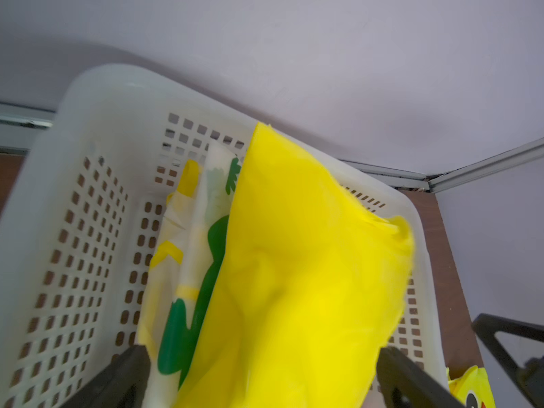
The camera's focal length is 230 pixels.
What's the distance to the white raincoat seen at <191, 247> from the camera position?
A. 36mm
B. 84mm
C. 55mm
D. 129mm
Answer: D. 129mm
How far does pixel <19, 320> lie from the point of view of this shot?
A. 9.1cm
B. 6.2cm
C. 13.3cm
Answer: A. 9.1cm
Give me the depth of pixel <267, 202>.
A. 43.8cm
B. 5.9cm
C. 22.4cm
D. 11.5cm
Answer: D. 11.5cm
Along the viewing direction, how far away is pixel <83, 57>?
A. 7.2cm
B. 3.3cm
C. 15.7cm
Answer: C. 15.7cm
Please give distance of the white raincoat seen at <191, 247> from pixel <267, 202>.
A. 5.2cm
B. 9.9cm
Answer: A. 5.2cm
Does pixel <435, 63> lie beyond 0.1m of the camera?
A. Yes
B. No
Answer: A. Yes
